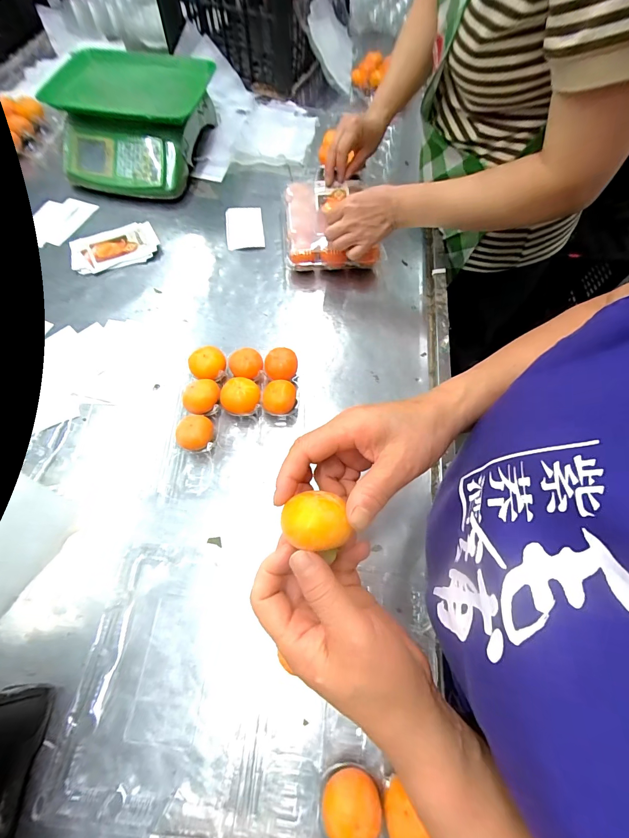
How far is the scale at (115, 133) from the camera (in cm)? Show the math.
Edge pixels: (39, 101), (212, 101)
True span ≈ 35.7 cm
Span in the image = 212 - 39 = 173 px
Focal length ≈ 340 px
Depth = focal length × true span / span in the image = 340 × 35.7 / 173 = 70.2 cm
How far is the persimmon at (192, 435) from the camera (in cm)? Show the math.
Edge pixels: (175, 433), (214, 433)
True span ≈ 5.1 cm
Span in the image = 214 - 175 = 39 px
Depth = focal length × true span / span in the image = 340 × 5.1 / 39 = 44.5 cm
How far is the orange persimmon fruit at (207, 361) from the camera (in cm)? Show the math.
Edge pixels: (188, 363), (226, 363)
True span ≈ 5.6 cm
Span in the image = 226 - 188 = 38 px
Depth = focal length × true span / span in the image = 340 × 5.6 / 38 = 50.1 cm
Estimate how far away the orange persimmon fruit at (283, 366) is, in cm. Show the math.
Edge pixels: (263, 364), (297, 364)
True span ≈ 5.0 cm
Span in the image = 297 - 263 = 34 px
Depth = focal length × true span / span in the image = 340 × 5.0 / 34 = 50.0 cm
